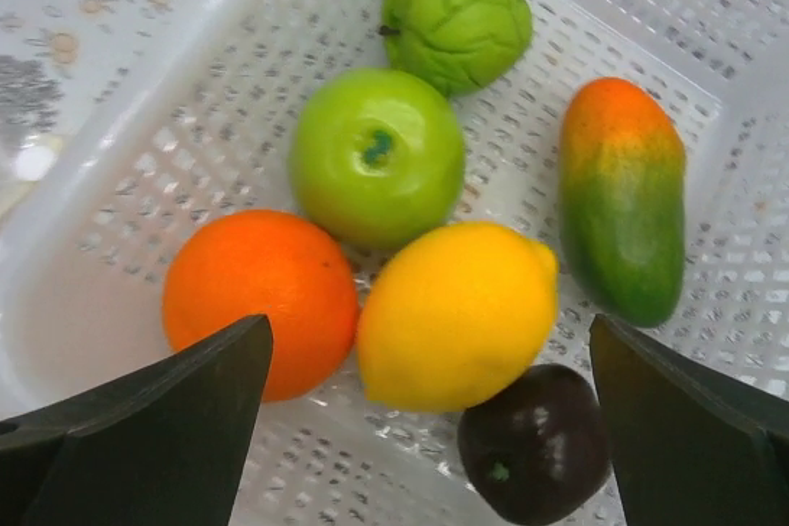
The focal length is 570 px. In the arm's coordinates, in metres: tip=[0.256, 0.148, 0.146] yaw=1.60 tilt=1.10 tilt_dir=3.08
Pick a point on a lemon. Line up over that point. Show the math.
Lemon: pixel (455, 317)
Where the gripper would land: (406, 341)
Error right in the image ≈ 0.016 m
Error up in the image ≈ 0.008 m
Image right, in the arm's axes = (cos(yaw), sin(yaw)) = (cos(1.60), sin(1.60)) = (-0.029, 1.000)
Image up, in the arm's axes = (-sin(yaw), cos(yaw)) = (-1.000, -0.029)
Move = error right * image right + error up * image up = 0.016 * (-0.029, 1.000) + 0.008 * (-1.000, -0.029) = (-0.008, 0.016) m
Target = tip + move = (0.256, 0.148) + (-0.008, 0.016) = (0.248, 0.164) m
Length of the move = sqrt((-0.008)^2 + 0.016^2) = 0.018 m
Lined up already (within 0.02 m)? 0.018 < 0.02, so yes
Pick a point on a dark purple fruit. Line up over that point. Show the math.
Dark purple fruit: pixel (535, 442)
Where the gripper would land: (406, 341)
Error right in the image ≈ 0.053 m
Error up in the image ≈ -0.036 m
Image right, in the arm's axes = (cos(yaw), sin(yaw)) = (cos(1.60), sin(1.60)) = (-0.029, 1.000)
Image up, in the arm's axes = (-sin(yaw), cos(yaw)) = (-1.000, -0.029)
Move = error right * image right + error up * image up = 0.053 * (-0.029, 1.000) + (-0.036) * (-1.000, -0.029) = (0.034, 0.054) m
Target = tip + move = (0.256, 0.148) + (0.034, 0.054) = (0.290, 0.202) m
Length of the move = sqrt(0.034^2 + 0.054^2) = 0.064 m
Lined up already (within 0.02 m)? 0.064 >= 0.02, so no
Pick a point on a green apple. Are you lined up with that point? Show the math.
Green apple: pixel (376, 156)
Where the gripper would land: (406, 341)
Error right in the image ≈ -0.011 m
Error up in the image ≈ 0.068 m
Image right, in the arm's axes = (cos(yaw), sin(yaw)) = (cos(1.60), sin(1.60)) = (-0.029, 1.000)
Image up, in the arm's axes = (-sin(yaw), cos(yaw)) = (-1.000, -0.029)
Move = error right * image right + error up * image up = -0.011 * (-0.029, 1.000) + 0.068 * (-1.000, -0.029) = (-0.068, -0.013) m
Target = tip + move = (0.256, 0.148) + (-0.068, -0.013) = (0.188, 0.135) m
Length of the move = sqrt((-0.068)^2 + (-0.013)^2) = 0.069 m
Lined up (within 0.02 m)? 0.069 >= 0.02, so no
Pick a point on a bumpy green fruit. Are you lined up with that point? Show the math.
Bumpy green fruit: pixel (455, 19)
Where the gripper would land: (406, 341)
Error right in the image ≈ 0.022 m
Error up in the image ≈ 0.140 m
Image right, in the arm's axes = (cos(yaw), sin(yaw)) = (cos(1.60), sin(1.60)) = (-0.029, 1.000)
Image up, in the arm's axes = (-sin(yaw), cos(yaw)) = (-1.000, -0.029)
Move = error right * image right + error up * image up = 0.022 * (-0.029, 1.000) + 0.140 * (-1.000, -0.029) = (-0.141, 0.018) m
Target = tip + move = (0.256, 0.148) + (-0.141, 0.018) = (0.115, 0.166) m
Length of the move = sqrt((-0.141)^2 + 0.018^2) = 0.142 m
Lined up (within 0.02 m)? 0.142 >= 0.02, so no
